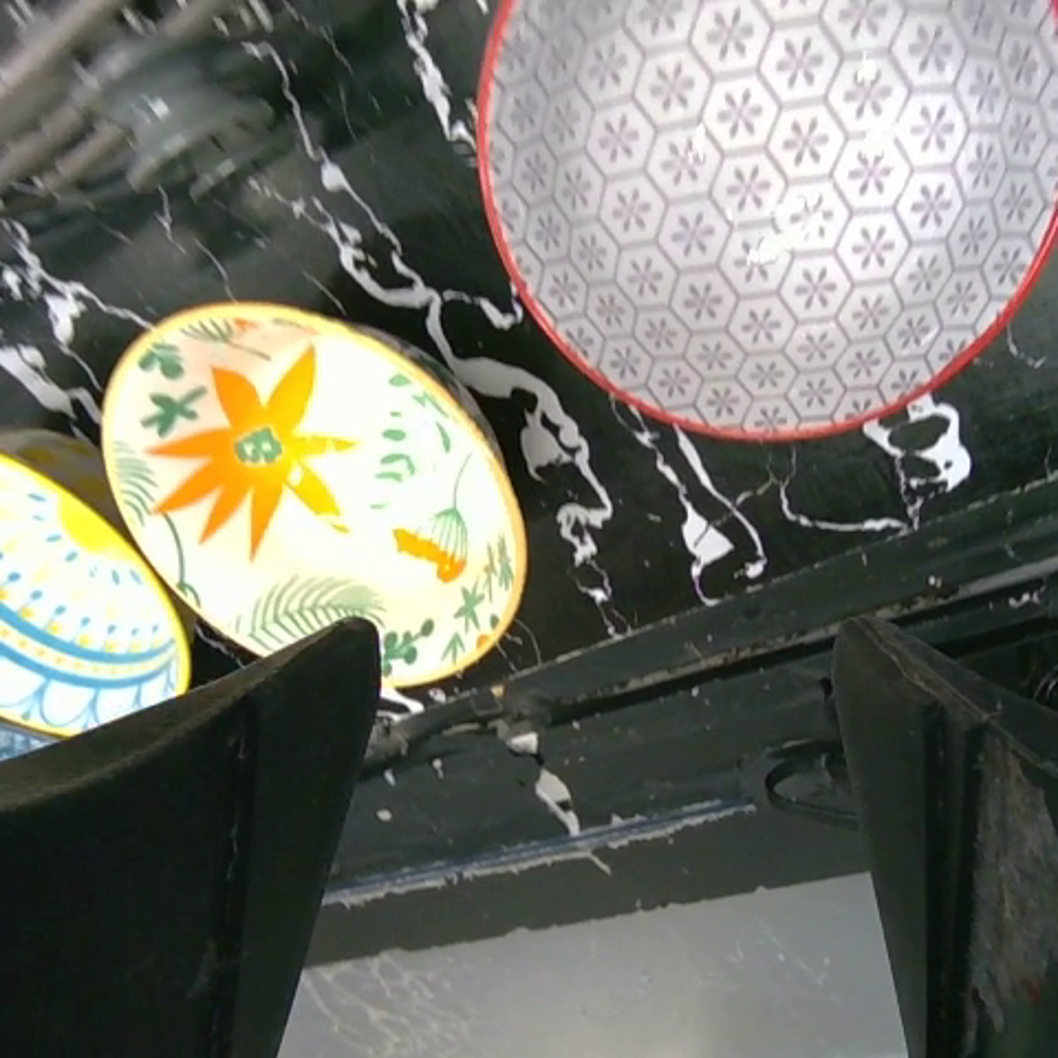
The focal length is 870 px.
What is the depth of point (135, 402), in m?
0.23
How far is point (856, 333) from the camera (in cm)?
20.9
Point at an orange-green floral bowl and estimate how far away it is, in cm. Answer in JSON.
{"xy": [307, 483], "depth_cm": 28.6}
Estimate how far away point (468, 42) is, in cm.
21.8
